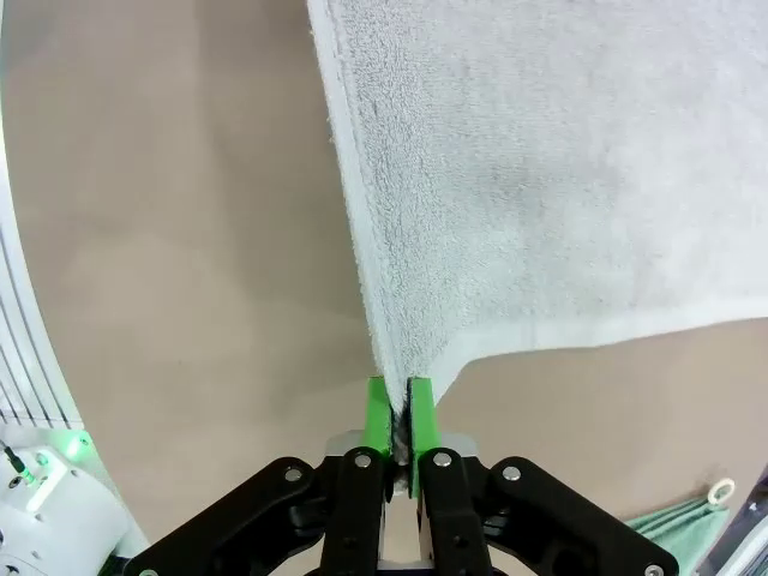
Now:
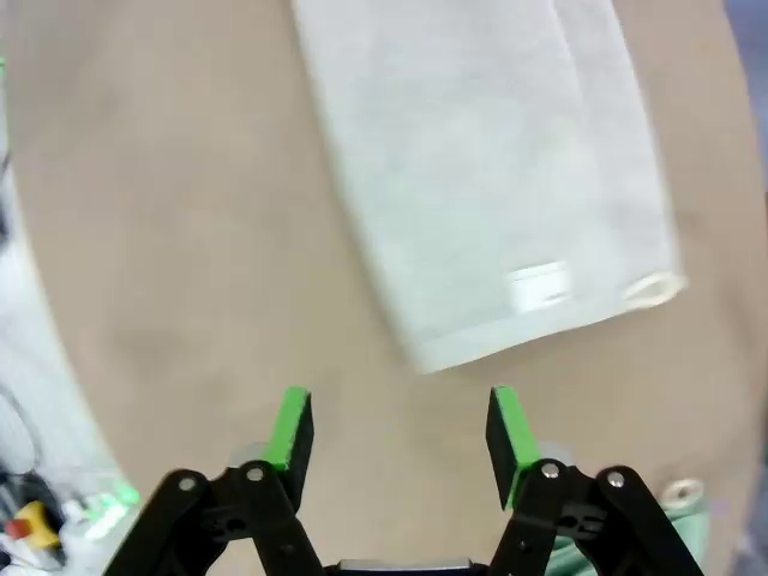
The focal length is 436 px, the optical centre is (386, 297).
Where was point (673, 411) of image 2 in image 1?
[740, 417]
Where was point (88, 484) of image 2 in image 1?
[16, 433]
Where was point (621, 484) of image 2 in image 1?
on the gripper
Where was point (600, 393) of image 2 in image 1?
[705, 395]
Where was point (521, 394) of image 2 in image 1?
[654, 391]
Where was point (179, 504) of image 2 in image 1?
on the gripper
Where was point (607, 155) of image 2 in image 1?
out of view
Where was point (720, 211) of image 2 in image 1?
out of view
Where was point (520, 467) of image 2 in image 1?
on the gripper
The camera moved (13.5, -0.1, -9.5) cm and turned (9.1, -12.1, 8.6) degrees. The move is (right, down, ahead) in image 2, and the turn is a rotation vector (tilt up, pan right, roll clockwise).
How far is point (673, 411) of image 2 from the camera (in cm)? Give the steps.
In image 1: (740, 417)
Lens distortion: too large to triangulate
Depth ≈ 27.6 cm
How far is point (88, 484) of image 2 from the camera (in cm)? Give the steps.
In image 1: (16, 433)
Lens distortion: too large to triangulate
Depth ≈ 51.0 cm
